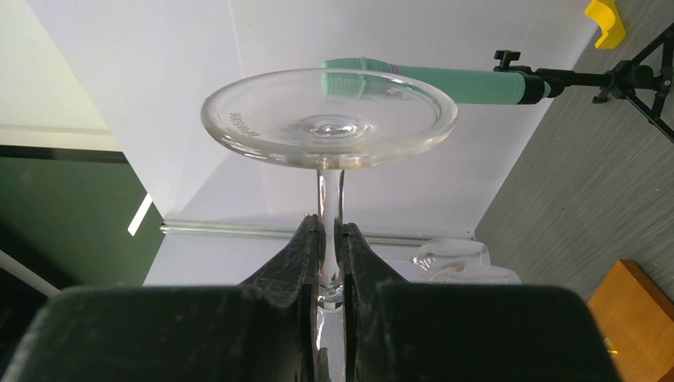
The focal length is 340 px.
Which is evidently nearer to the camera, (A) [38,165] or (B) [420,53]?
(B) [420,53]

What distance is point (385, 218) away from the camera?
3.250 feet

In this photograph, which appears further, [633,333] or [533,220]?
[533,220]

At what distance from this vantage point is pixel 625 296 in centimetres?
41.9

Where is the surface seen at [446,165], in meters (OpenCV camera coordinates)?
(0.252, -0.064, 0.808)

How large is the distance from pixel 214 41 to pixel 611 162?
0.651 m

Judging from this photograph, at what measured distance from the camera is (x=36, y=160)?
3.973 feet

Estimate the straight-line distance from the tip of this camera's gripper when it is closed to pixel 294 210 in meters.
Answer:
0.813

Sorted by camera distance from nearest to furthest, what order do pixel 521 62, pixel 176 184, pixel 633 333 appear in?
pixel 633 333 < pixel 521 62 < pixel 176 184

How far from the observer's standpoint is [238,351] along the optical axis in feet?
0.121

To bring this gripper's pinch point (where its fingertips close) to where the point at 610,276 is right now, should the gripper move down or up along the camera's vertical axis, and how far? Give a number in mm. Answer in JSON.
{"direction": "down", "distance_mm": 94}

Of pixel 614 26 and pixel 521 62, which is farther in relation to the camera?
pixel 521 62

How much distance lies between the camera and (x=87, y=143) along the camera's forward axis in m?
0.884

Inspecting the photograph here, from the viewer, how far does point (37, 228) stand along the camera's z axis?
1.553 m

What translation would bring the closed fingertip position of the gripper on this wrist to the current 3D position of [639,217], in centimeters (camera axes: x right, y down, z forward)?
(38.3, 1.5, 28.0)

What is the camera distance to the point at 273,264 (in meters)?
0.097

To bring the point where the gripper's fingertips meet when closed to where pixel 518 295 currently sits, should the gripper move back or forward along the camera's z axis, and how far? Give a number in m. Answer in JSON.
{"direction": "back", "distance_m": 0.115}

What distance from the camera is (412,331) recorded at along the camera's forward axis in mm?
35

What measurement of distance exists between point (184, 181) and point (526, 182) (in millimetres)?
815

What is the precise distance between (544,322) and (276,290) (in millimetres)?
57

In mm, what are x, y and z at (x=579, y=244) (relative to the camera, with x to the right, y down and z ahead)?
(379, 82, 535)

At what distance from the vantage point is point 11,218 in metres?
1.507

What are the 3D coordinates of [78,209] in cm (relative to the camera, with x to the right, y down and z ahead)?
(-108.0, 7.2, 140.9)

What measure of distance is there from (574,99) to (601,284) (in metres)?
0.302

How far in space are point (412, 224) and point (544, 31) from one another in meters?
0.582

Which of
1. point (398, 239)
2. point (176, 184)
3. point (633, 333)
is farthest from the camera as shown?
point (398, 239)

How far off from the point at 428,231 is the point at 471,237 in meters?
0.126
